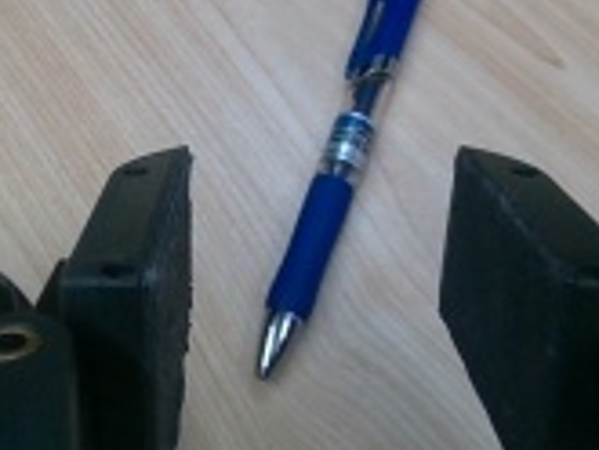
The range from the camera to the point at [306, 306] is 7.6 inches.
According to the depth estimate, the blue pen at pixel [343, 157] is 8.2 inches from the camera.
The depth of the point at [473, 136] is 8.8 inches.
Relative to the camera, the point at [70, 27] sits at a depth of 9.3 inches.
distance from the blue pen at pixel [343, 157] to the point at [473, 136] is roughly 1.6 inches
